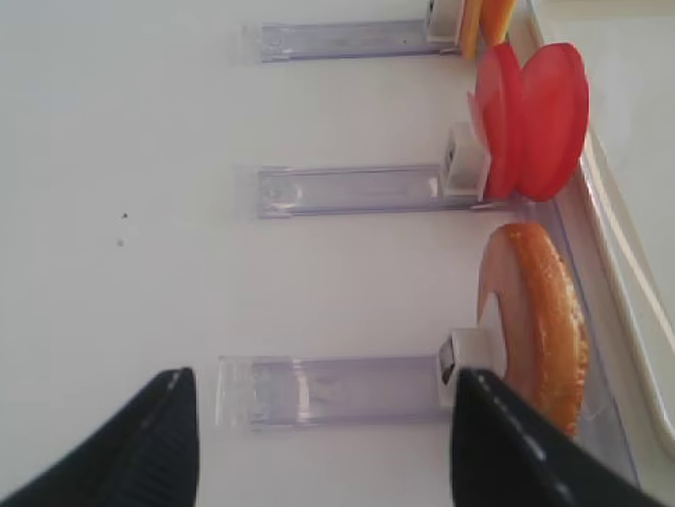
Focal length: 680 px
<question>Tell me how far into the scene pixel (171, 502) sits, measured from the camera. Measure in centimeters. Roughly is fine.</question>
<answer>10</answer>
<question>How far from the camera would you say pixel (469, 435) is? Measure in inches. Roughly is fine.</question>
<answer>4</answer>
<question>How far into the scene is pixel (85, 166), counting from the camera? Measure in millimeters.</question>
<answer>417</answer>
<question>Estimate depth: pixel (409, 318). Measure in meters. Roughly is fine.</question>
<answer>0.36</answer>
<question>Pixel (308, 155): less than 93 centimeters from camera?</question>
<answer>Yep.</answer>
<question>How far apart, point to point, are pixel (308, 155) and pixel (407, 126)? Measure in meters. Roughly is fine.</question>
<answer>0.07</answer>
